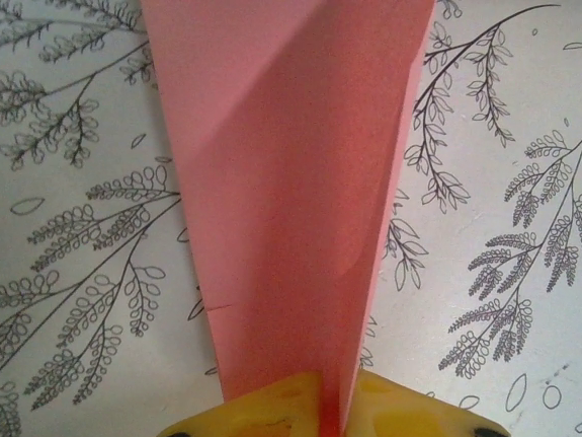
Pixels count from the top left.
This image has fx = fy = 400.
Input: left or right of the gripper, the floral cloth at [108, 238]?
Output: left
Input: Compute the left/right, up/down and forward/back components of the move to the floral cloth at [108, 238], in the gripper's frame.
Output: left by 54 mm, then up by 32 mm, then forward by 16 mm
